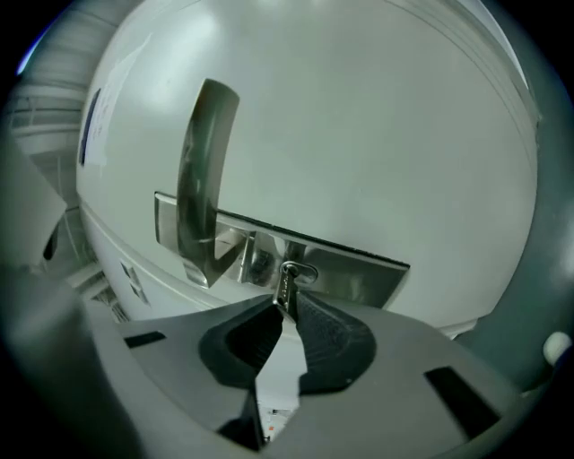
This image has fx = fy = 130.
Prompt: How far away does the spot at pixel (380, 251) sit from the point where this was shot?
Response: approximately 13.4 centimetres

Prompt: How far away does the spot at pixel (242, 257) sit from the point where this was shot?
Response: approximately 14.4 centimetres

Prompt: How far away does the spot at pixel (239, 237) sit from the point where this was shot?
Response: approximately 13.5 centimetres

